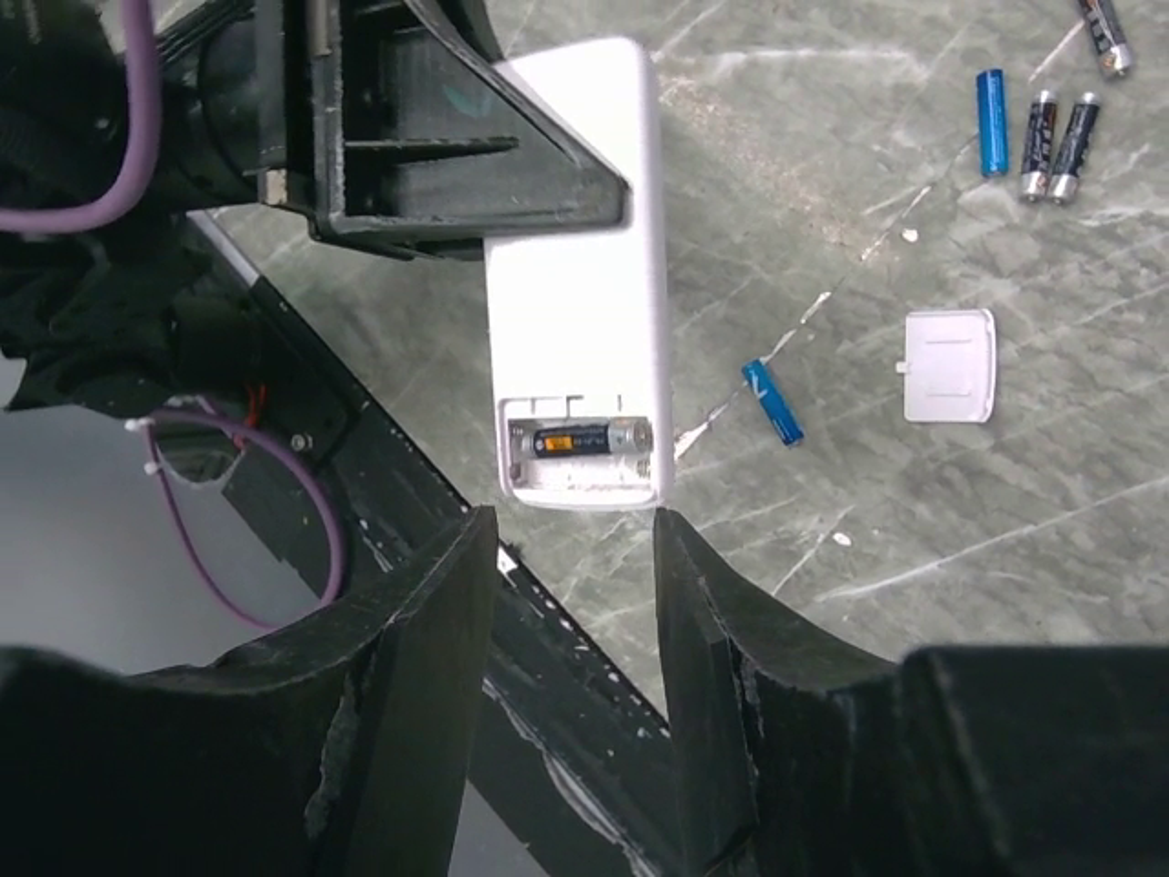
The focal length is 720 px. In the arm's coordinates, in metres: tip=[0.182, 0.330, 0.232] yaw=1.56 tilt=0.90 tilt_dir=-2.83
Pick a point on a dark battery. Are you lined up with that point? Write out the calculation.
Dark battery: pixel (1078, 137)
Spot straight below the gripper: (664, 491)
Error right in the image ~ 0.130 m
Error up in the image ~ 0.133 m
Image right, in the arm's axes = (cos(yaw), sin(yaw)) = (cos(1.56), sin(1.56)) = (0.011, 1.000)
Image up, in the arm's axes = (-sin(yaw), cos(yaw)) = (-1.000, 0.011)
Move = error right * image right + error up * image up = 0.130 * (0.011, 1.000) + 0.133 * (-1.000, 0.011) = (-0.132, 0.131) m
New position = tip + move = (0.182, 0.330) + (-0.132, 0.131) = (0.050, 0.461) m
Length of the move = sqrt((-0.132)**2 + 0.131**2) = 0.186 m
Lined up (within 0.02 m)? 0.186 >= 0.02, so no
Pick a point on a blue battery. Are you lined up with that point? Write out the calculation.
Blue battery: pixel (992, 86)
Spot straight below the gripper: (664, 491)
Error right in the image ~ 0.098 m
Error up in the image ~ 0.158 m
Image right, in the arm's axes = (cos(yaw), sin(yaw)) = (cos(1.56), sin(1.56)) = (0.011, 1.000)
Image up, in the arm's axes = (-sin(yaw), cos(yaw)) = (-1.000, 0.011)
Move = error right * image right + error up * image up = 0.098 * (0.011, 1.000) + 0.158 * (-1.000, 0.011) = (-0.157, 0.100) m
New position = tip + move = (0.182, 0.330) + (-0.157, 0.100) = (0.025, 0.430) m
Length of the move = sqrt((-0.157)**2 + 0.100**2) = 0.186 m
Lined up (within 0.02 m)? 0.186 >= 0.02, so no
